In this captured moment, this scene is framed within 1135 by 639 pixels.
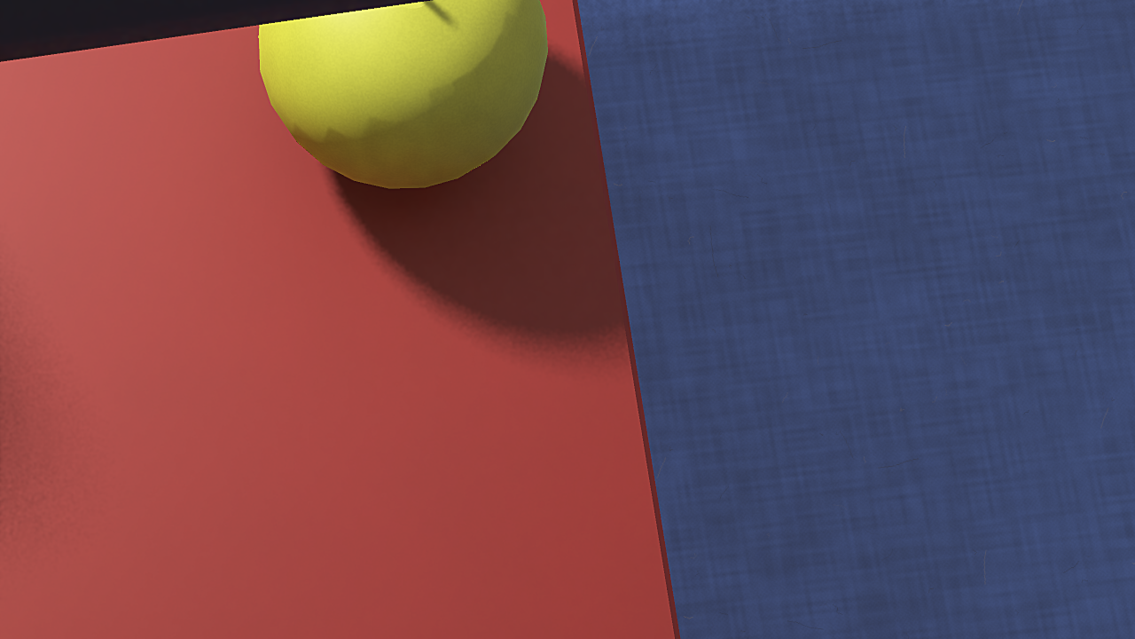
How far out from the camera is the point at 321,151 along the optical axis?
3.504 ft

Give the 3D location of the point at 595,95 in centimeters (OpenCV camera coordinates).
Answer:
(1.5, -11.7, 195.4)

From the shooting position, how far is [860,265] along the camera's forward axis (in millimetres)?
1938

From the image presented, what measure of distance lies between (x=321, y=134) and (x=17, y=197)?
0.327 feet

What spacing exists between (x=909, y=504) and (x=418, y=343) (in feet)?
2.746

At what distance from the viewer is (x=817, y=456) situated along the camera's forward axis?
1.901 metres

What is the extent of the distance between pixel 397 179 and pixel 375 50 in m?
0.045

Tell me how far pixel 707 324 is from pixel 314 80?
2.895ft

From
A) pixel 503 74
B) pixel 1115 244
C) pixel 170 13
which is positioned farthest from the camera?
pixel 1115 244

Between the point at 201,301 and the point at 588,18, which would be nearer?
the point at 201,301

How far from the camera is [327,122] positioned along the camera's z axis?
1.055 metres

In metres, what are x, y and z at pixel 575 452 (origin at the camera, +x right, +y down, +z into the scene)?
(0.002, 0.039, 1.088)

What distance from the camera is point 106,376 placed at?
1.081 meters

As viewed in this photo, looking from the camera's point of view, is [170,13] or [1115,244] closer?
[170,13]

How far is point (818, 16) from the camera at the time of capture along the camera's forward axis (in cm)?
198.3

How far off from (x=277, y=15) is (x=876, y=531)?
4.456 ft

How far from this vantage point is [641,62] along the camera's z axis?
6.441 ft

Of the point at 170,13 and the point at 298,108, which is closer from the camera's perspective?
the point at 170,13

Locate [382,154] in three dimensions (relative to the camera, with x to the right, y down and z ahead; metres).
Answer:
(-0.052, -0.047, 1.059)

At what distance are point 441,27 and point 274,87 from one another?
0.055 metres

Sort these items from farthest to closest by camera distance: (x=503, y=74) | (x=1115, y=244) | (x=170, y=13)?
(x=1115, y=244) → (x=503, y=74) → (x=170, y=13)

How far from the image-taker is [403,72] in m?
1.044

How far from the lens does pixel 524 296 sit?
1102 mm
